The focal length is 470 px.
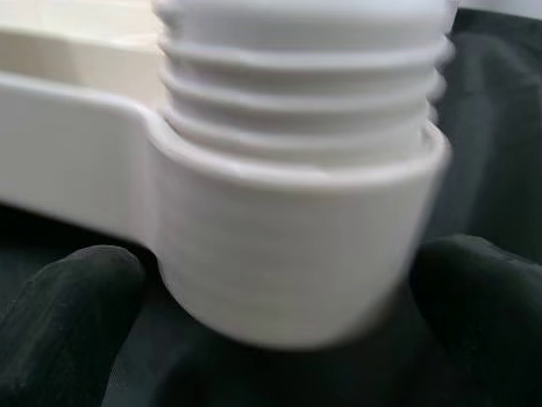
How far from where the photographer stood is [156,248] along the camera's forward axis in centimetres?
9.5

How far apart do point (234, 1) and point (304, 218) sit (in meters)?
0.03

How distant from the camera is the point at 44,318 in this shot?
0.06 m

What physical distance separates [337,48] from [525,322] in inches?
1.82

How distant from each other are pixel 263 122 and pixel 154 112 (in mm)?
26

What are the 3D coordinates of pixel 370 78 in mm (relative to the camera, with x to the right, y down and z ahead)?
(13, -17, 65)

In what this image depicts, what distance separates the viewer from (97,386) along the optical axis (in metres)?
0.07

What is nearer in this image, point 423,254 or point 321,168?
point 321,168

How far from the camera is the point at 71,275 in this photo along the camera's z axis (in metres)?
0.07

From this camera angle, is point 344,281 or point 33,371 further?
point 344,281

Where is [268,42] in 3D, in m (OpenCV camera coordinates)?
(-0.001, -0.021, 0.063)

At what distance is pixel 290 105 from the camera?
0.07 meters

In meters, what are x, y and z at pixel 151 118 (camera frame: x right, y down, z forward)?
(-0.020, -0.014, 0.079)

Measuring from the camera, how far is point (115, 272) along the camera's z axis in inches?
3.23

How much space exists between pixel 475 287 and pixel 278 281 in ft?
0.10

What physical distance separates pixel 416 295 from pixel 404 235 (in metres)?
0.02

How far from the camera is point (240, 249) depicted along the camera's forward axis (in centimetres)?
7.6

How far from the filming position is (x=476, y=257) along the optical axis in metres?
0.08

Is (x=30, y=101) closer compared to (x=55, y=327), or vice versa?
(x=55, y=327)

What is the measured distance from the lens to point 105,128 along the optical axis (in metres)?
0.09
